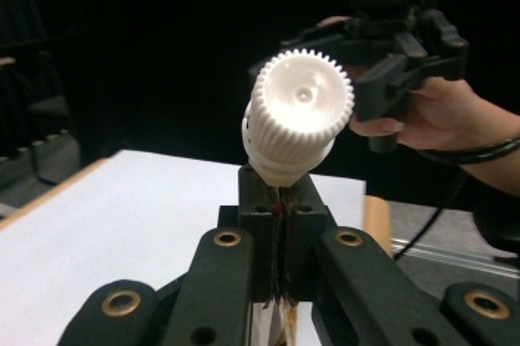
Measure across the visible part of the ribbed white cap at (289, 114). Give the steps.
Real span ~ 2.2 cm
Endpoints: (252, 93), (333, 141)
Span in the image = sqrt((333 - 252)**2 + (141 - 93)**2) = 94 px
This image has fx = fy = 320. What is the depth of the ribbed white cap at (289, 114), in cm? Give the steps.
Distance = focal length * real span / span in the image = 320 * 2.2 / 94 = 7.5 cm
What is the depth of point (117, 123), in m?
1.498
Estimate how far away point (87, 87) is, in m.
1.439
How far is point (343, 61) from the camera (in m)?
0.241
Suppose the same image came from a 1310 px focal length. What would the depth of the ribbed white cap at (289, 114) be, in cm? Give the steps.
Distance = focal length * real span / span in the image = 1310 * 2.2 / 94 = 30.7 cm
